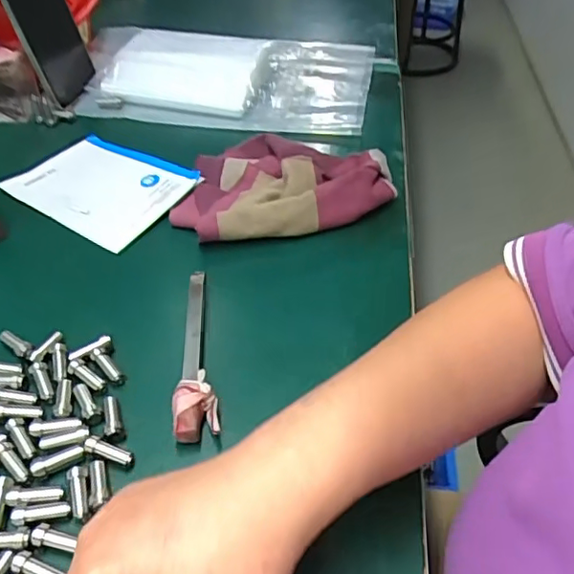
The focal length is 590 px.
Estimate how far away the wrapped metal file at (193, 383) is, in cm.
36.7
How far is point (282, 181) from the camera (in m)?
0.46
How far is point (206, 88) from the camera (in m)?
0.60
